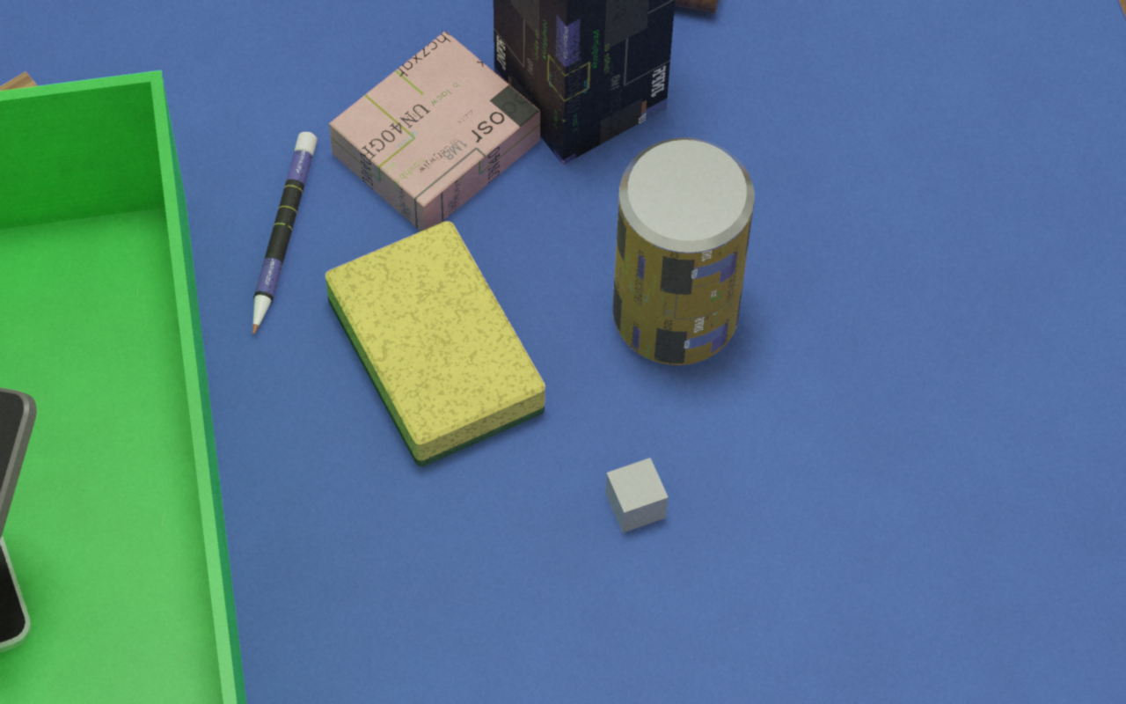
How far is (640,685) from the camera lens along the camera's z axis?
140.4 centimetres

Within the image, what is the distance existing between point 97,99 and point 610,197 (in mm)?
282

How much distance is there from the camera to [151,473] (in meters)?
1.453

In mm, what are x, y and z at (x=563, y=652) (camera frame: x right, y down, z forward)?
(0, 148, 1412)

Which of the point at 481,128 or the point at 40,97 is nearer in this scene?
the point at 40,97

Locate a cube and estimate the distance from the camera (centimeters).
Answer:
(636,495), 142.8 centimeters

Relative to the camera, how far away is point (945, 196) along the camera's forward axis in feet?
5.063

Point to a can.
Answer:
[681,250]

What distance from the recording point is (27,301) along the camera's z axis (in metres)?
1.501

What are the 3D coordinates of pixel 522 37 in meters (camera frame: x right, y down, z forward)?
(-0.021, -0.164, 1.503)

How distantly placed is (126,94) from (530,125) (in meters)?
0.224

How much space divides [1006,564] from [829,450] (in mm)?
107

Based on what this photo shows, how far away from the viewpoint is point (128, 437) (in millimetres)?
1463

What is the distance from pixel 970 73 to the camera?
1582 millimetres

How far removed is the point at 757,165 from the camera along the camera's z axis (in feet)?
5.090

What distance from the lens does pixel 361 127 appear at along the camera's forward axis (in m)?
1.523

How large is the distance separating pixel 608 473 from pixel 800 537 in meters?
0.102
